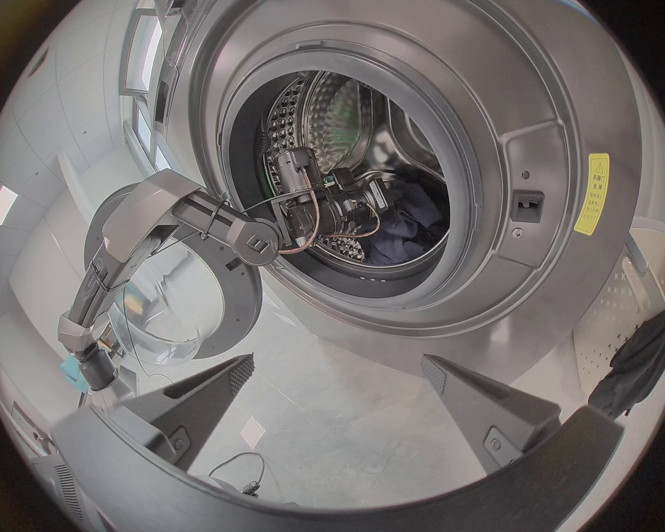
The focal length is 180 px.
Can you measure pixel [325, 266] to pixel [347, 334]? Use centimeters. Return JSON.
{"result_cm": 17.8}

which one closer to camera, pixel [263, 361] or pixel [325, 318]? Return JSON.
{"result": "pixel [325, 318]"}

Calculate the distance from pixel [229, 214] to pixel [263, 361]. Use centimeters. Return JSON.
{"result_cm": 64.9}

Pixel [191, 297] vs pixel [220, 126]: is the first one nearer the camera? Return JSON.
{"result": false}

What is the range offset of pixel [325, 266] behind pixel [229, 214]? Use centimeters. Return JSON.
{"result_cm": 16.0}

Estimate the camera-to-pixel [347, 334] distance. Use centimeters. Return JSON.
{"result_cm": 41.0}

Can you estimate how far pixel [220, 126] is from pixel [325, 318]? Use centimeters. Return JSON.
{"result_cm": 39.9}

